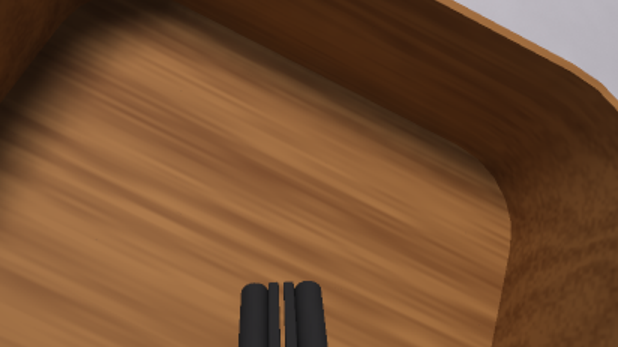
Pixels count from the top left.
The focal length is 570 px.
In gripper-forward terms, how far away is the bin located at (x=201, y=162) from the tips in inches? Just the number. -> 4.2
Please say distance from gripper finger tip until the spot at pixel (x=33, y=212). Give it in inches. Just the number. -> 4.9
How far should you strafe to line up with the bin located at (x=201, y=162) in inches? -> 1.2 left
